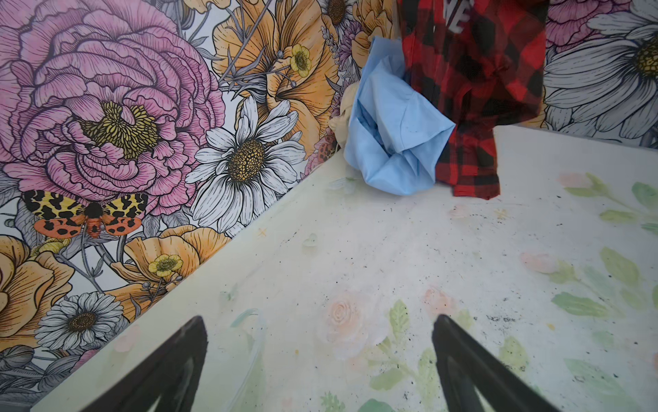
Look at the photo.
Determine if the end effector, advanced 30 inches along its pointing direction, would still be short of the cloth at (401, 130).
no

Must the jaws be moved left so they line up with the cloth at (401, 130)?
no

